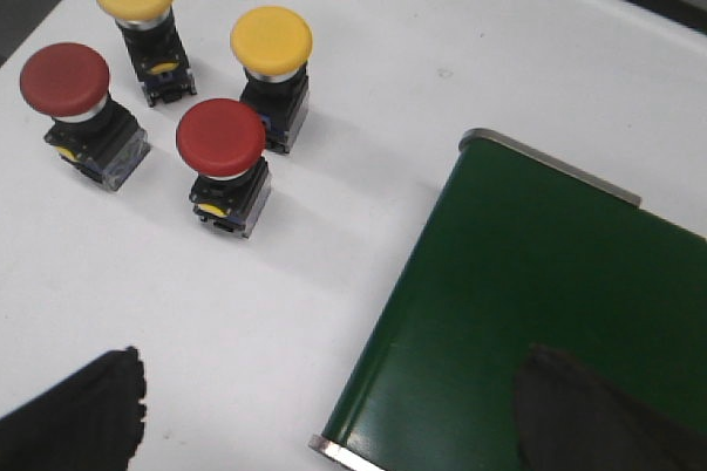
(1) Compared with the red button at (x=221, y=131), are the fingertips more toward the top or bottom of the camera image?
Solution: Bottom.
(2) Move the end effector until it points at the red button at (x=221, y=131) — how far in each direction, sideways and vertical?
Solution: 0.045 m to the left, then 0.035 m up.
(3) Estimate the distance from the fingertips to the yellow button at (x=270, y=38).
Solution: 0.203 m.
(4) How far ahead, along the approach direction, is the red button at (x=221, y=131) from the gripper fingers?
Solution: 0.154 m.
